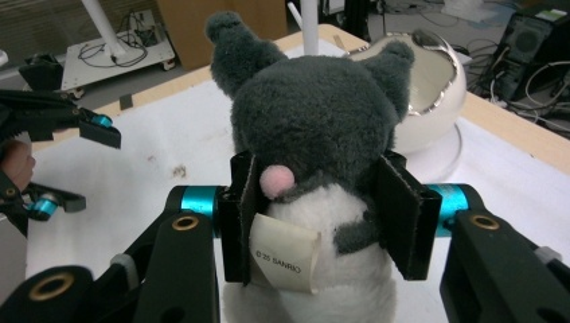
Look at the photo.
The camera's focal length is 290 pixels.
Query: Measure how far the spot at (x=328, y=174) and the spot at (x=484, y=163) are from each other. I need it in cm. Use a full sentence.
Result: The segment joining the spot at (x=328, y=174) and the spot at (x=484, y=163) has a length of 31.2 cm.
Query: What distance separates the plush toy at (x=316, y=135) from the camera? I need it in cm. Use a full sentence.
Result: From the lens, the plush toy at (x=316, y=135) is about 7.8 cm away.
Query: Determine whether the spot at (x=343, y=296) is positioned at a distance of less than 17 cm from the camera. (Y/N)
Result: Y.
